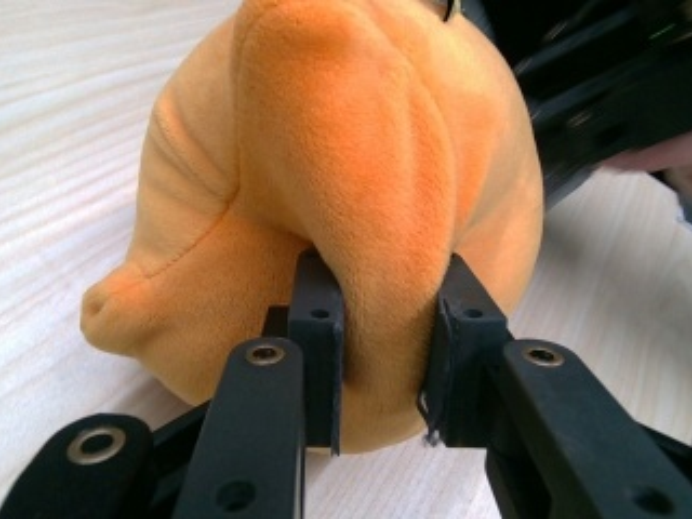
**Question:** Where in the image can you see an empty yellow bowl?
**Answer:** not found

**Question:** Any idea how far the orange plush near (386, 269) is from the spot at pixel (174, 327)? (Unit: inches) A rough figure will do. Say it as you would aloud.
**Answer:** two inches

